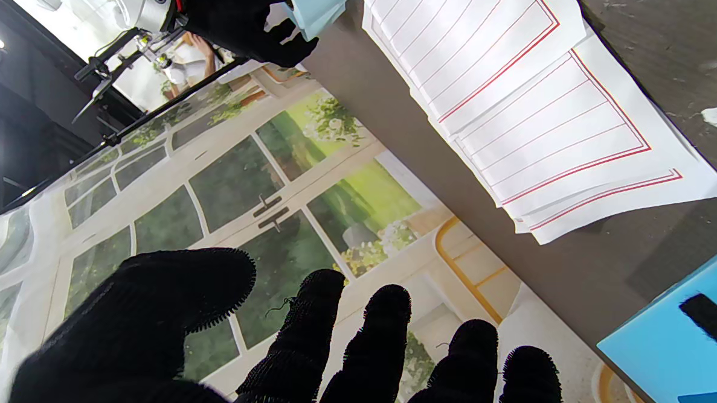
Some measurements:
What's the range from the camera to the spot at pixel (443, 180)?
53.8 cm
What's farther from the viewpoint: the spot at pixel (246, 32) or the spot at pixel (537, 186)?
the spot at pixel (246, 32)
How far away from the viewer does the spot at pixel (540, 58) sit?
21.7 cm
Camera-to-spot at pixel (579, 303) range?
39.2 cm
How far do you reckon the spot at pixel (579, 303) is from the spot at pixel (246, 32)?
51.3 cm
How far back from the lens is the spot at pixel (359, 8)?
39.6 cm
